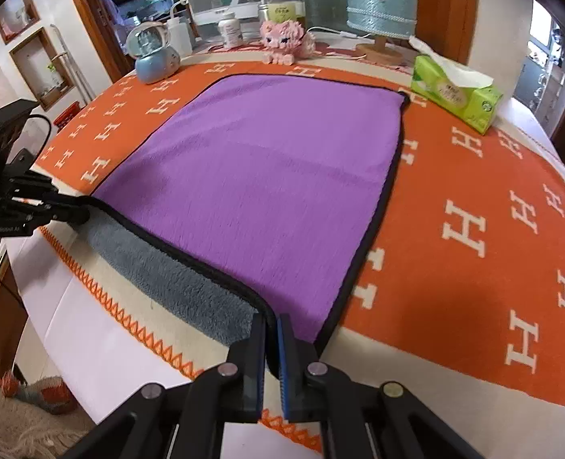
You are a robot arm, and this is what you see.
Input: How far does the surface at (76,213) lie from the point of view of this shot? In centimeters, please.
Output: Approximately 18.9 cm
Input: What's the distance to the surface at (141,77) from the camera position? In centimeters, please.
Output: Approximately 40.2 cm
Input: What is the distance between the camera and the surface at (70,302)? In centimeters, please.
Output: Approximately 16.5 cm
Input: whether the surface at (143,63) is farther from the viewer than the surface at (256,276)
Output: Yes
Input: Distance from the surface at (256,276) to the surface at (420,337)? In centimeters, please.
Output: Approximately 11.9 cm
Input: Is it more than 20 cm from the camera to the surface at (420,337)?
Output: No
Input: How far does the surface at (192,241) sit from the surface at (76,213)? In centimeters, please.
Output: Approximately 14.6 cm
